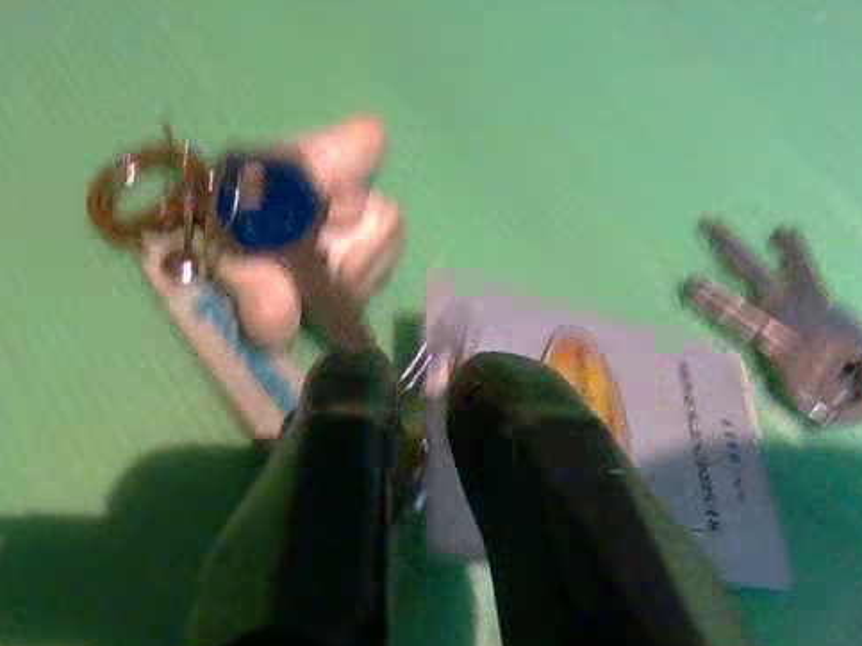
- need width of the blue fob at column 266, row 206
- Approximately 19 millimeters
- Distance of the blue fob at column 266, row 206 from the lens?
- Approximately 129 millimeters
